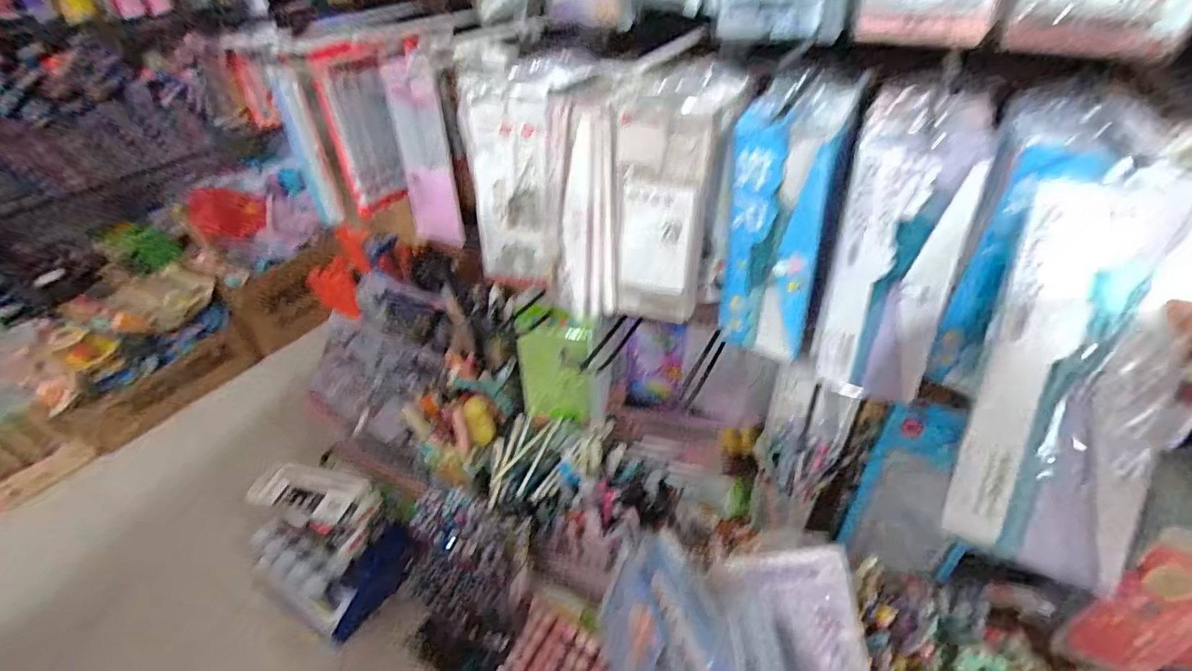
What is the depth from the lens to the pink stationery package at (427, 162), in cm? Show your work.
Opposite edges: (404, 55), (447, 246)
Real size across the line of sight ~ 25.5 cm
Size in the image = sqrt((447 - 404)**2 + (246 - 55)**2) = 196 px
Focal length ~ 530 px
Distance from the camera = focal length * real size / size in the image = 530 * 25.5 / 196 = 69.0 cm
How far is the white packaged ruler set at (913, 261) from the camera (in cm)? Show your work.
Opposite edges: (940, 84), (862, 396)
Real size across the line of sight ~ 24.5 cm
Size in the image = sqrt((940 - 862)**2 + (396 - 84)**2) = 322 px
Distance from the camera = focal length * real size / size in the image = 530 * 24.5 / 322 = 40.3 cm
